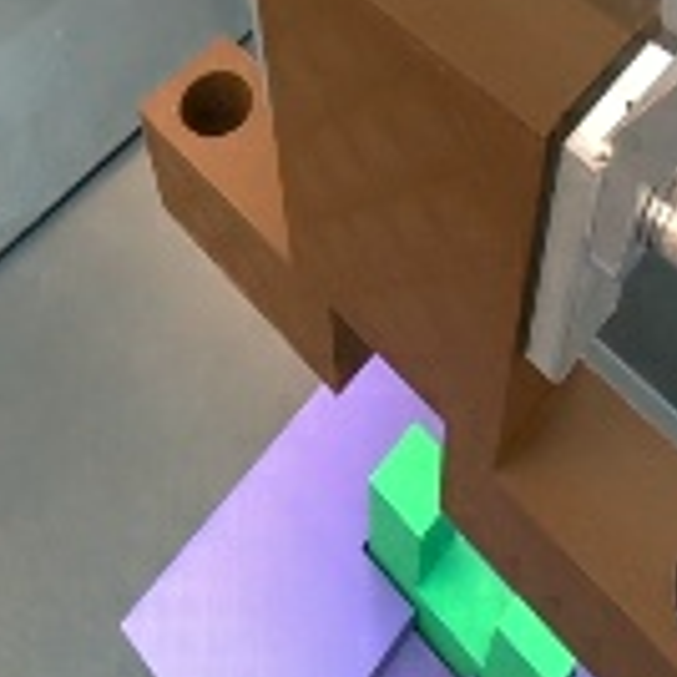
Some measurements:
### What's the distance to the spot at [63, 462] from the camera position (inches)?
18.4 in

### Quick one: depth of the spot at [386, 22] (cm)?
11.3 cm

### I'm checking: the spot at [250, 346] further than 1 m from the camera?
nope

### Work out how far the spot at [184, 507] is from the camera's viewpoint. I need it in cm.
45.1 cm

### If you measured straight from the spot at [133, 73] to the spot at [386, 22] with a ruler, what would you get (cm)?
48.6 cm

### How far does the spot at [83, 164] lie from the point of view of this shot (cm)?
54.8 cm

